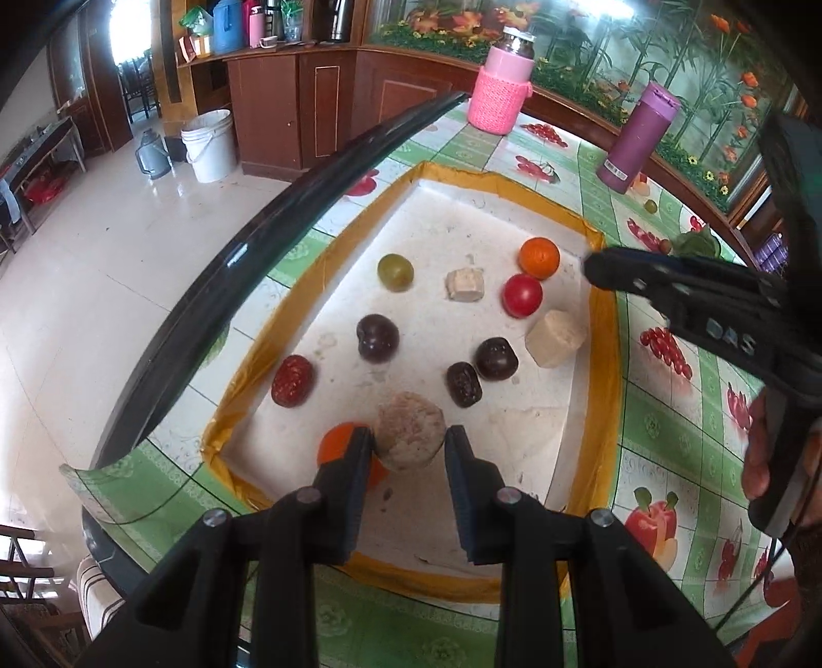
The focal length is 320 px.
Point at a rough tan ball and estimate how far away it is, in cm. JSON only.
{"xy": [410, 437], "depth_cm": 11.5}
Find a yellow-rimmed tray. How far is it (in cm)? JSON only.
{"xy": [599, 360], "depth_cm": 18.5}
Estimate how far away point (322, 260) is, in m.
0.175
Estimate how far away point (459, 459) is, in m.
0.094
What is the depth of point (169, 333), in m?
0.174
